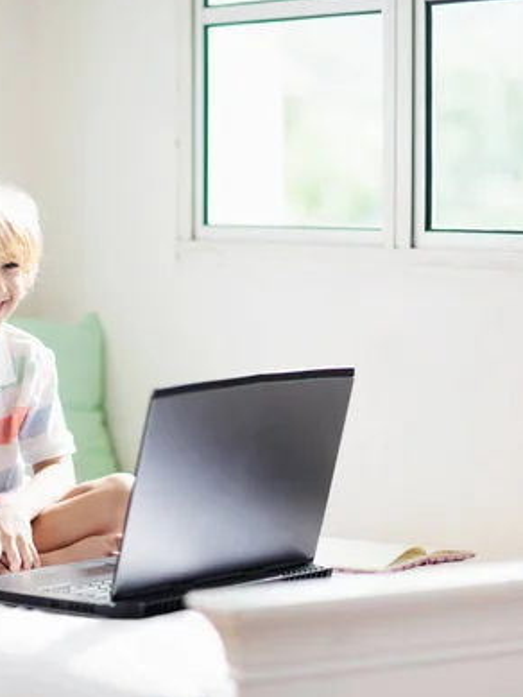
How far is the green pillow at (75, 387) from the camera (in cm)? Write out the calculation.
Edge pixels: (54, 320), (116, 472)
Actual span ≈ 33.5 cm
Apparent span = √((116 - 54)² + (472 - 320)²) = 164 px
Focal length ≈ 1790 px
Distance = focal length · actual span / apparent span = 1790 · 33.5 / 164 = 365.6 cm
